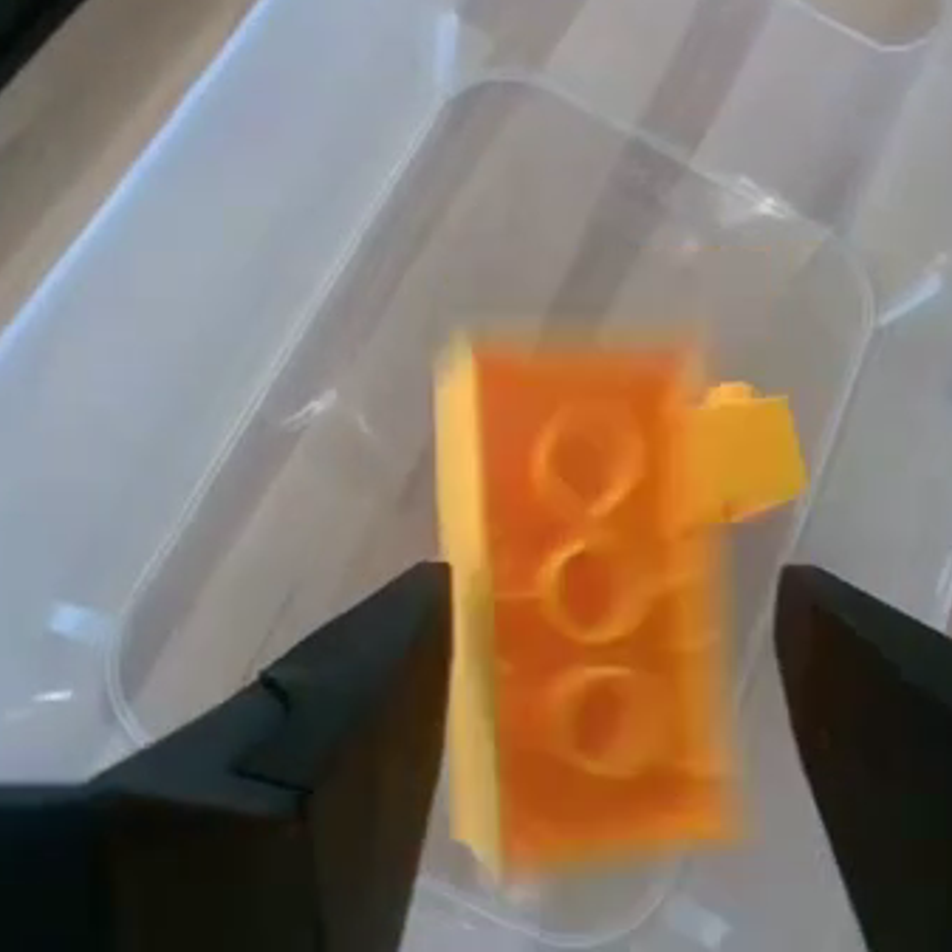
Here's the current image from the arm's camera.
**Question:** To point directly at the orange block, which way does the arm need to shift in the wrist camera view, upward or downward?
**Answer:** down

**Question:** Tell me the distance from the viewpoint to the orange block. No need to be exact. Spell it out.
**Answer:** four inches

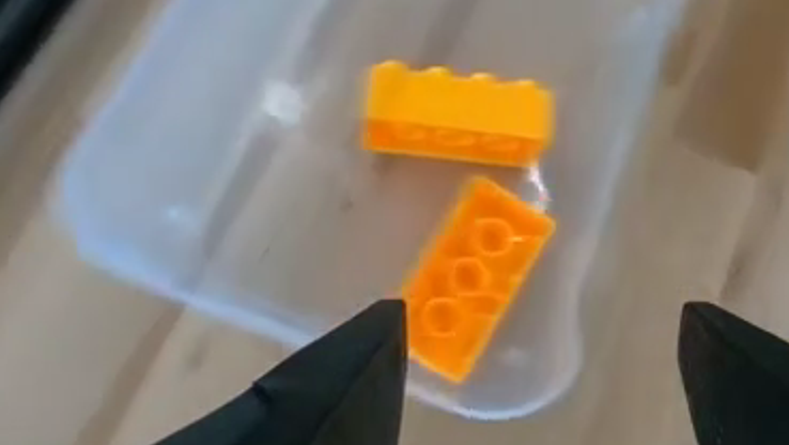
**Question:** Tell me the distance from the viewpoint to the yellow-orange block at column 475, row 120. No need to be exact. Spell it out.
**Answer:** ten inches

